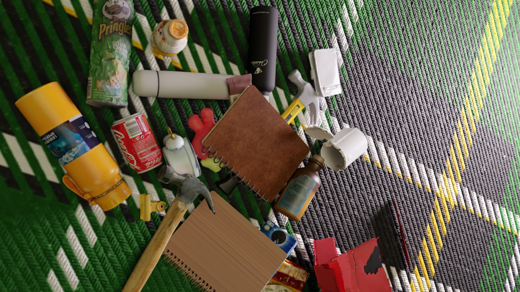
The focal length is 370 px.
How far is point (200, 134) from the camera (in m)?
0.750
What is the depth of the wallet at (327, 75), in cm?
90.1
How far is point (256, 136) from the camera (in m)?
0.779
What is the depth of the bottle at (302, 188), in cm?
85.8
